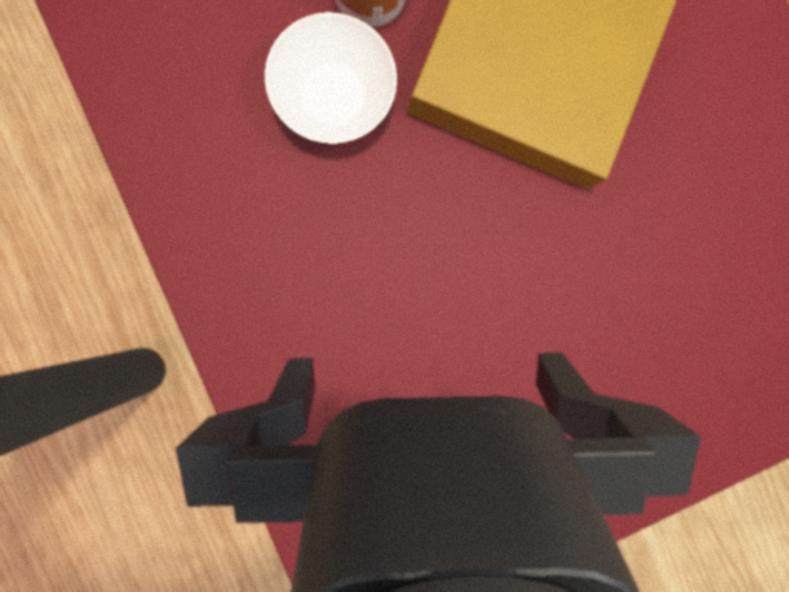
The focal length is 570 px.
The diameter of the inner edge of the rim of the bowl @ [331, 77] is 8.7cm.
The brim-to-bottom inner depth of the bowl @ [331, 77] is 3.0cm.
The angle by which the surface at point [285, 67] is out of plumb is 35°.
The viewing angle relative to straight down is 4°.
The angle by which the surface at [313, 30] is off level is 60°.
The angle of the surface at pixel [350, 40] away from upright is 35°.
